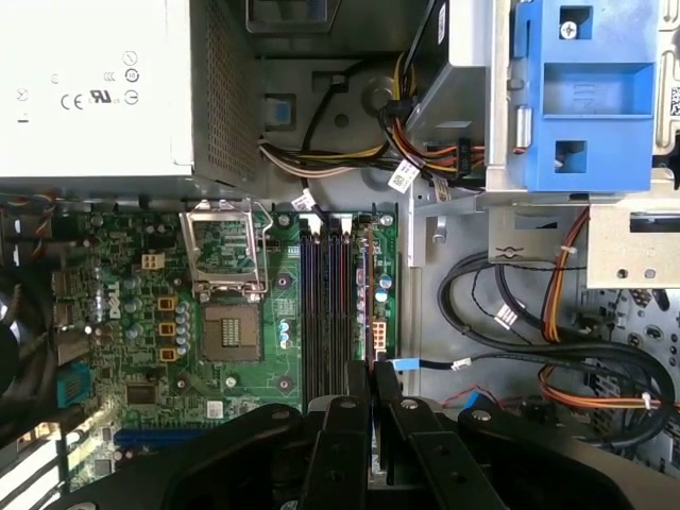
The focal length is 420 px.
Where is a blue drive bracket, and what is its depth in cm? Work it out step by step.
Position in the image: (584, 53)
Endpoints: (513, 94), (654, 97)
Size in pixels = sqrt((654 - 513)^2 + (97 - 94)^2) = 141 px
Physical size: about 4.5 cm
Depth = focal length * physical size / size in pixels = 420 * 4.5 / 141 = 13.4 cm
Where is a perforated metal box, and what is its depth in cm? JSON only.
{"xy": [129, 96], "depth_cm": 14.9}
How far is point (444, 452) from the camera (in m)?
0.09
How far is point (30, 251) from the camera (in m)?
0.25
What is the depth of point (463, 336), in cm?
31.4
